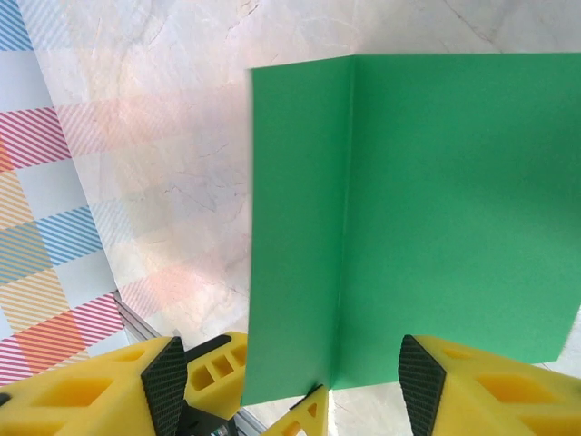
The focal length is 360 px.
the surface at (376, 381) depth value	7.6 in
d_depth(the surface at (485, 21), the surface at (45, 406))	1.7 in
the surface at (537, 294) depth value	4.7 in
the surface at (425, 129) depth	5.1 in
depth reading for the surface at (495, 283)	5.1 in
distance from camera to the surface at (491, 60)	4.2 in
